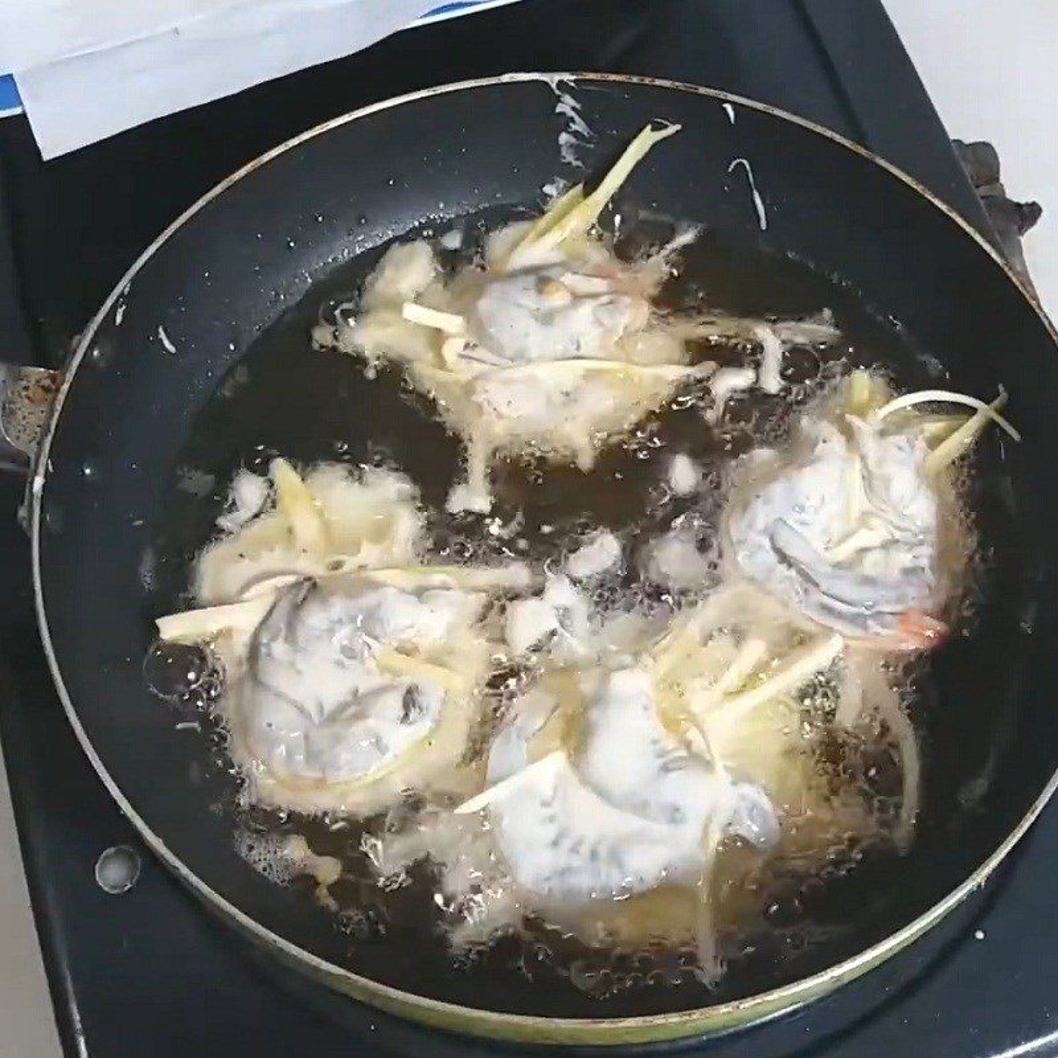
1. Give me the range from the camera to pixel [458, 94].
about 51.0 cm
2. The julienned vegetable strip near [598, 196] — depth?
about 52.2 cm
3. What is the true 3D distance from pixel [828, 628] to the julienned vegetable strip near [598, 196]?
about 13.7 cm
